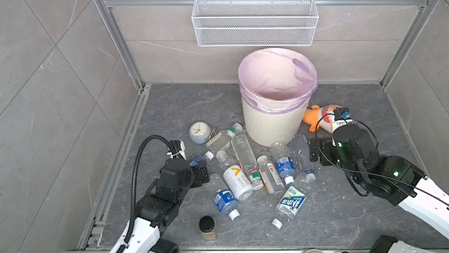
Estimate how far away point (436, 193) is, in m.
0.46
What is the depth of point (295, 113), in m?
0.82
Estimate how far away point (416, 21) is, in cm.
99.9
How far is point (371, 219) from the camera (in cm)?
84.6
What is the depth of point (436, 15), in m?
0.94
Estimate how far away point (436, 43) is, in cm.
94.6
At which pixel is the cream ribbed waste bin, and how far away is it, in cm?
(264, 128), 90.9 cm
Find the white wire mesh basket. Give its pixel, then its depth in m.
(295, 27), 0.893 m
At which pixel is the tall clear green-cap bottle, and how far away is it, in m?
(241, 144), 1.010 m
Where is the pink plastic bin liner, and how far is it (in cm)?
(272, 81), 101.5 cm
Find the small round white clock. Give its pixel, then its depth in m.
(199, 130), 1.010 m
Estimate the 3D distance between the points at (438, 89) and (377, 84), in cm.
31.7
